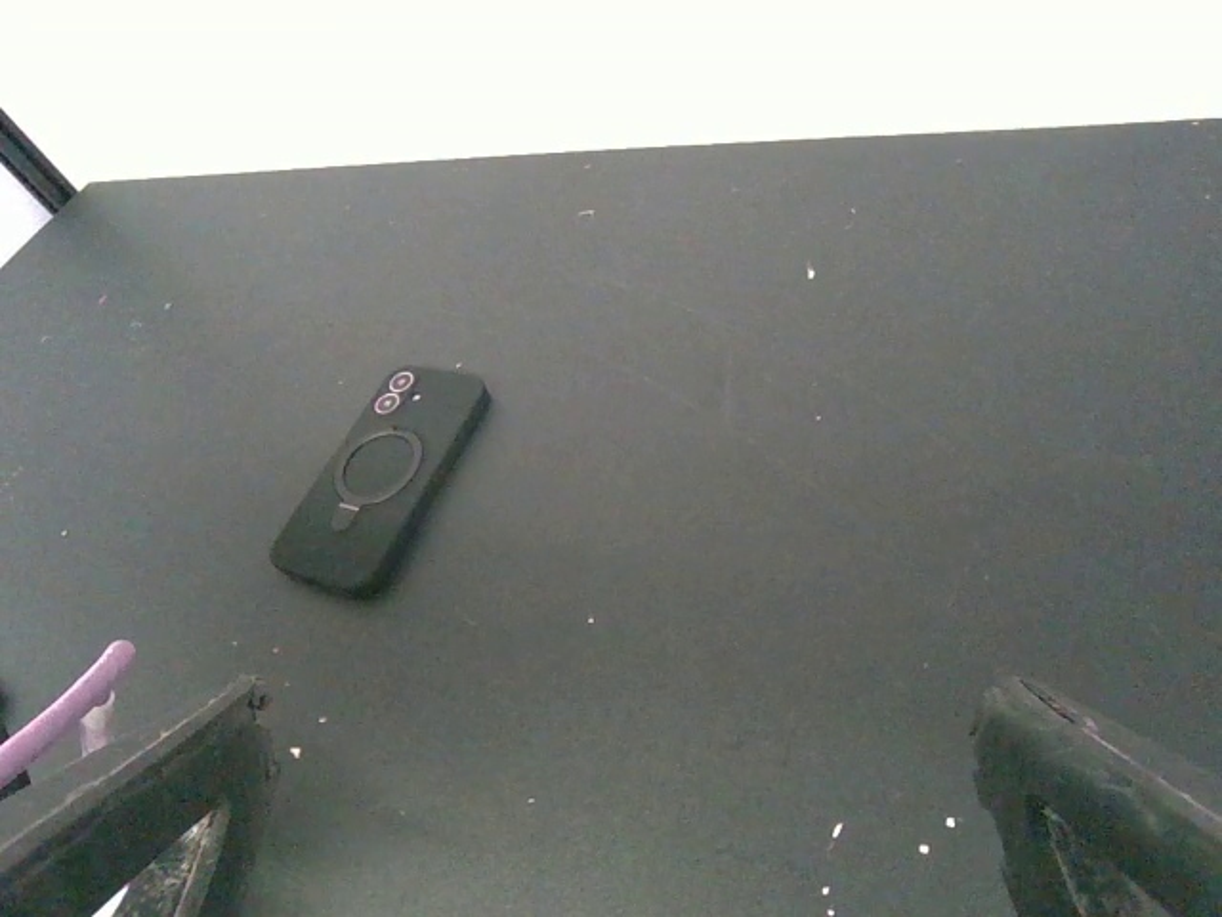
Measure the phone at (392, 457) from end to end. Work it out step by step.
Physical size ≈ 14.9 cm
Opposite edges: (318, 586), (443, 371)
Apparent size = √((443 − 318)² + (586 − 371)²) = 249 px
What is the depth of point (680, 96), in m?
0.53
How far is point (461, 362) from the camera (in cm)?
48.4
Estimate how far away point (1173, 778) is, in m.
0.07
